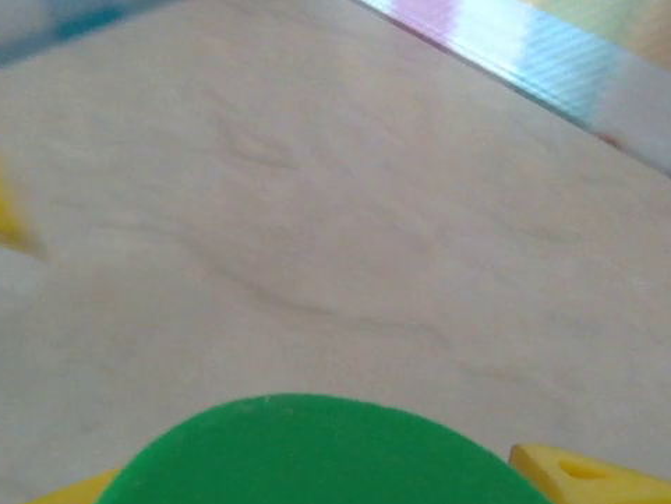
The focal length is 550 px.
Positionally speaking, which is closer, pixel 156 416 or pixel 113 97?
pixel 156 416

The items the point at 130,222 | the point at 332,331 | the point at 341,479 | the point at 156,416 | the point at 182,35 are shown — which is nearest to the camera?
the point at 341,479

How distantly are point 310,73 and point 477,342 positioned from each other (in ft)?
1.11

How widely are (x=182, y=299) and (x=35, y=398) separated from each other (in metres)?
0.11

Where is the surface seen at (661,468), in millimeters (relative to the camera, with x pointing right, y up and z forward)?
(193, -128, 318)

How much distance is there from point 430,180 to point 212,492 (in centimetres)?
43.5

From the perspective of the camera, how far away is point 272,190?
1.519ft

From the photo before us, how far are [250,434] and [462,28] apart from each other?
591mm

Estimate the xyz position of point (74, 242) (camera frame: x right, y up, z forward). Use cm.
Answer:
(-20.4, 0.8, 42.6)

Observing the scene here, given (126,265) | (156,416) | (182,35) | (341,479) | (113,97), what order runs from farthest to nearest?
1. (182,35)
2. (113,97)
3. (126,265)
4. (156,416)
5. (341,479)

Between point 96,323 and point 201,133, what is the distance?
0.21 meters

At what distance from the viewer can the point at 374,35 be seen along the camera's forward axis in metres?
0.62

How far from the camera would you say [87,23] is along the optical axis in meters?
0.69

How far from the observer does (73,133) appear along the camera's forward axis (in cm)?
51.0

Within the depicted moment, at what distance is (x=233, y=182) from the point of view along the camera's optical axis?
1.538ft

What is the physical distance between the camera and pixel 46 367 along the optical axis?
14.05 inches

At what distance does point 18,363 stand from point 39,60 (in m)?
0.37

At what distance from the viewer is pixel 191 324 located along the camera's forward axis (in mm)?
379

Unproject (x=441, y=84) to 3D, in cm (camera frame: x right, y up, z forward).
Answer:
(10.7, 16.9, 55.9)

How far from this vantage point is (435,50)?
1.964 feet

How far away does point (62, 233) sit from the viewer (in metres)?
0.43

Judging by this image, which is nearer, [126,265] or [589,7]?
[126,265]

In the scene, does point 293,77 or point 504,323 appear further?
point 293,77
